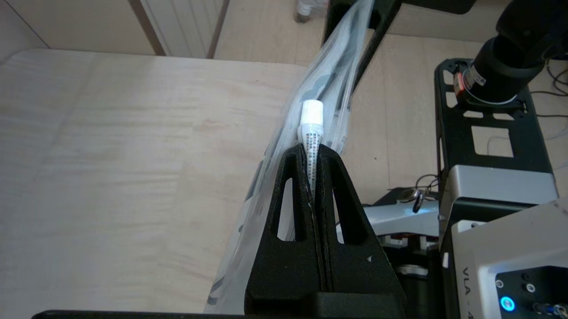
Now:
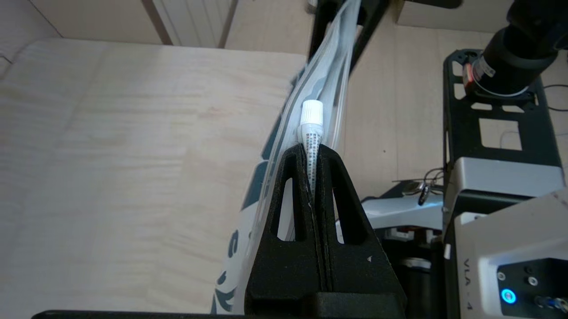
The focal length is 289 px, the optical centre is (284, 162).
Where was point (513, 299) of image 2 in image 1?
[512, 307]
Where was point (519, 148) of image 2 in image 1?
[511, 155]
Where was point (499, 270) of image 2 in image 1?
[498, 278]
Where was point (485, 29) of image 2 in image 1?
[472, 38]
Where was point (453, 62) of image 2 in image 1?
[444, 71]
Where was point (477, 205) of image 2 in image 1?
[474, 213]
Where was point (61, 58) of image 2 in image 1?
[48, 69]
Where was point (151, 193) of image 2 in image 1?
[146, 210]
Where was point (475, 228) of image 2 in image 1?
[473, 236]
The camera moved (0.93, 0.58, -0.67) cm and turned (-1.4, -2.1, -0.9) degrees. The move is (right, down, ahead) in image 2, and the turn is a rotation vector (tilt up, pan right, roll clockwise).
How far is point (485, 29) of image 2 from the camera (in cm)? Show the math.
Match in image 1: (472, 38)
Lens distortion: small
Without the rotation = (472, 38) rotated by (1.4, 2.1, 0.9) degrees = (492, 29)
Parallax in x = 492 - 485 = 7 px, too small to triangulate
Estimated depth: about 130.9 cm
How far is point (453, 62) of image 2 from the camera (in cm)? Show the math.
Match in image 1: (444, 71)
Lens distortion: small
Without the rotation = (444, 71) rotated by (1.4, 2.1, 0.9) degrees = (461, 64)
Parallax in x = 461 - 453 = 8 px, too small to triangulate
Estimated depth: about 52.2 cm
